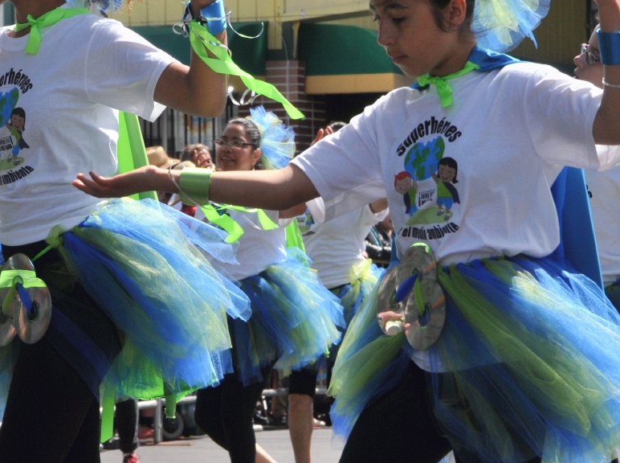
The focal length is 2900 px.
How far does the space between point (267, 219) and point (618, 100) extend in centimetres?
324

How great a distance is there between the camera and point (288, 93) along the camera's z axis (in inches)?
1305

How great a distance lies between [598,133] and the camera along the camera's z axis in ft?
22.0

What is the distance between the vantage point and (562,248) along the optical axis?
749cm

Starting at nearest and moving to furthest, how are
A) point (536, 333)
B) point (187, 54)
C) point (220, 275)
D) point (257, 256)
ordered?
point (536, 333), point (220, 275), point (257, 256), point (187, 54)

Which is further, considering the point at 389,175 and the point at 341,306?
the point at 341,306

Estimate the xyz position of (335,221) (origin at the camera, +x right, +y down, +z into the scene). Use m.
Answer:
(0.17, -0.07, 19.41)

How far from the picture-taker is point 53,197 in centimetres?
783

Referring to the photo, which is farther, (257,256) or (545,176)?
(257,256)

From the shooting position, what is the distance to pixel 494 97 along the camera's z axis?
23.7ft

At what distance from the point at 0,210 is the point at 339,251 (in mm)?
11859

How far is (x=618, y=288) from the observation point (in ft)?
33.9

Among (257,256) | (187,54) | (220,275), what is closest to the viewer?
(220,275)

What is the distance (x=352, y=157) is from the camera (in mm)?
7632

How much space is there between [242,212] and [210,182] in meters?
9.30

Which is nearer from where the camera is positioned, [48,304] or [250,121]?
[48,304]

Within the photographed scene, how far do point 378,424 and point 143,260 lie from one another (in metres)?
1.05

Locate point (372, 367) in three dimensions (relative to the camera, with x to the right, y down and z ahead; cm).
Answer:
(16, 35, 748)

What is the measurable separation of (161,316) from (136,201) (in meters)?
0.54

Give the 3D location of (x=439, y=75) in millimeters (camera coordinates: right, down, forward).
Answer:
(337, -406, 7546)

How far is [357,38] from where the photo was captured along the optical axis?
32078 mm

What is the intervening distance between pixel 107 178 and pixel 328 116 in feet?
89.9

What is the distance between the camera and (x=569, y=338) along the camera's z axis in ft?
22.8
